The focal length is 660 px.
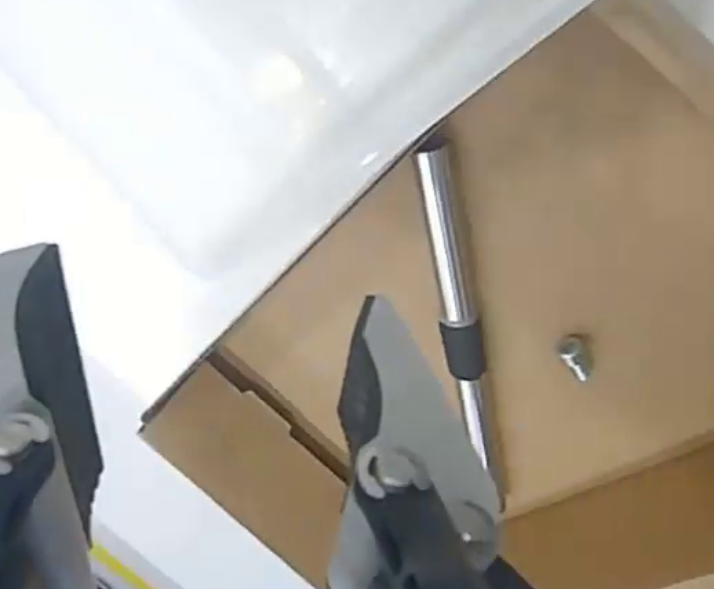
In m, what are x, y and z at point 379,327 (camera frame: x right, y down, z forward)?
(0.004, 0.006, 0.126)

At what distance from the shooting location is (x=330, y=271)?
1.120 ft

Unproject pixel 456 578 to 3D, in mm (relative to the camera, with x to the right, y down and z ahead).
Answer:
(12, 34, 83)

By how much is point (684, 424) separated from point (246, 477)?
218 millimetres

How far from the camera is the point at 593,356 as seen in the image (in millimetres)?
329

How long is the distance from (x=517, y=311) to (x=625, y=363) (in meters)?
0.050

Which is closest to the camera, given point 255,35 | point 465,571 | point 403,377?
point 465,571

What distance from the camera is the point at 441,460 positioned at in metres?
0.104

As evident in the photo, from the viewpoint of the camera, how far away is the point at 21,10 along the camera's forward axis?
0.860ft

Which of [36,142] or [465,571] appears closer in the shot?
[465,571]

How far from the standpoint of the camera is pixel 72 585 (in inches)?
3.34

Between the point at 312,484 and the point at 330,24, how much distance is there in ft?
0.866

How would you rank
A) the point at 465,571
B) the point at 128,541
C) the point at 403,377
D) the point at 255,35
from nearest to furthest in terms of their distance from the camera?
the point at 465,571, the point at 403,377, the point at 255,35, the point at 128,541

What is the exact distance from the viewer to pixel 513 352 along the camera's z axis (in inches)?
13.35

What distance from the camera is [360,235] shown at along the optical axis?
32.6 centimetres

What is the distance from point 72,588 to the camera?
8.5 cm

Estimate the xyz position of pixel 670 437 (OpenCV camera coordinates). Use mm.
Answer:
(138, 65, 337)

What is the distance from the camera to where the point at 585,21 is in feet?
0.845

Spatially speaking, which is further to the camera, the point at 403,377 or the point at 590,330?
the point at 590,330

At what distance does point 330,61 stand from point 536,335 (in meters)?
0.154

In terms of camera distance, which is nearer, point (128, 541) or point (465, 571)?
point (465, 571)

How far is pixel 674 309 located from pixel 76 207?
310mm

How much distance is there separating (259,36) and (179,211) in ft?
0.277
